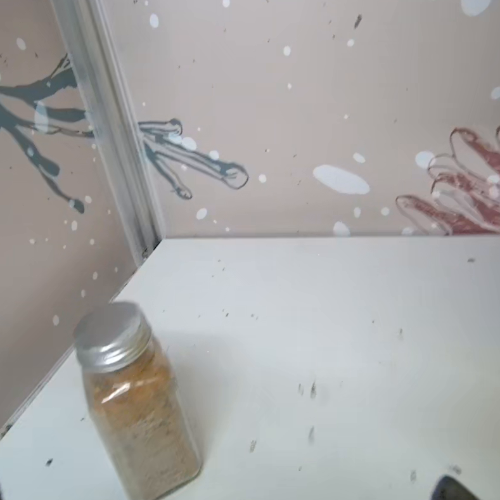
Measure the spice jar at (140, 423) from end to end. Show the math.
Actual size ≈ 11.9 cm
Edge pixels: (104, 305), (163, 495)
Size in pixels = √((163 − 104)² + (495 − 305)²) = 199 px
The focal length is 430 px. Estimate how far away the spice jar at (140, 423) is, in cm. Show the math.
Depth = focal length × actual size / size in pixels = 430 × 11.9 / 199 = 25.7 cm
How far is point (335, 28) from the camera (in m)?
0.437
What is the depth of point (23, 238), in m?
0.448
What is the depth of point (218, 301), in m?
0.438
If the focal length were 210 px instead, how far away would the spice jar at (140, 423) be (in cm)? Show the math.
Depth = focal length × actual size / size in pixels = 210 × 11.9 / 199 = 12.6 cm
